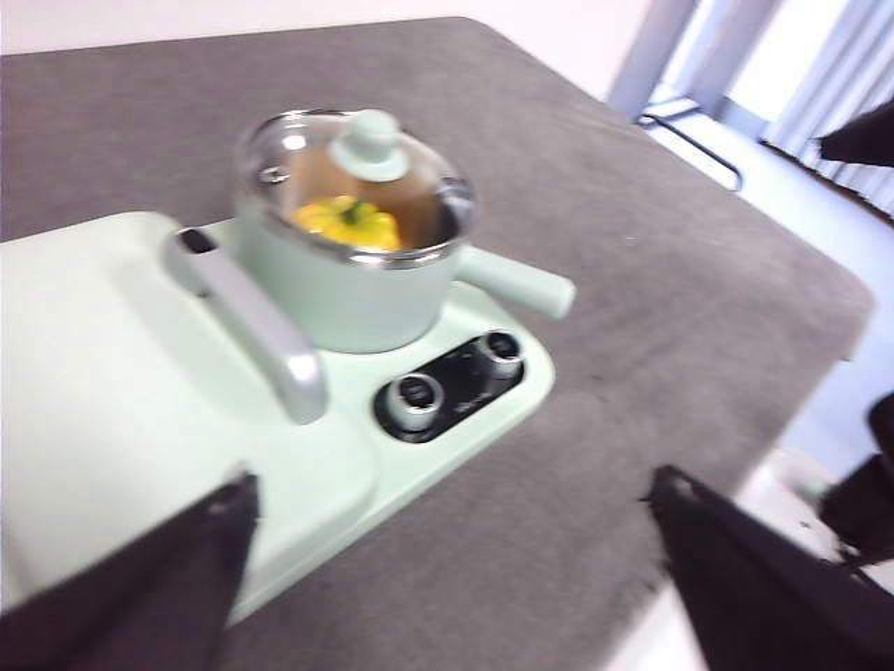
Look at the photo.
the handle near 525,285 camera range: 448 mm
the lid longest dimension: 153 mm
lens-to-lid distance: 433 mm
